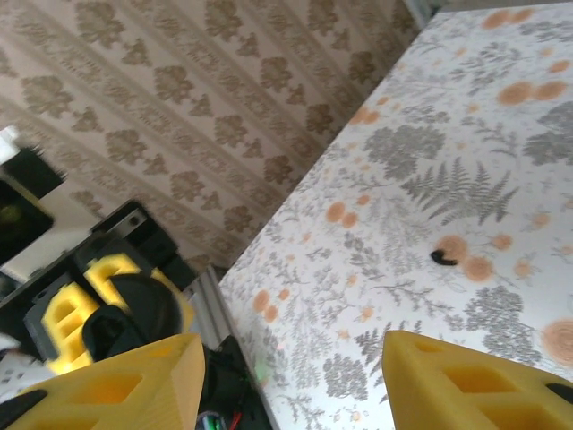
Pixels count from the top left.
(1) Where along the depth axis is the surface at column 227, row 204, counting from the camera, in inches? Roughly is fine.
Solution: 30 in
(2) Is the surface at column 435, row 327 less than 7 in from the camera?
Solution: No
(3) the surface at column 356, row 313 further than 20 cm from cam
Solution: Yes
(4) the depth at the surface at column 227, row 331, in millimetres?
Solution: 636 mm
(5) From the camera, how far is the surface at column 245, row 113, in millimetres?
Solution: 692 mm
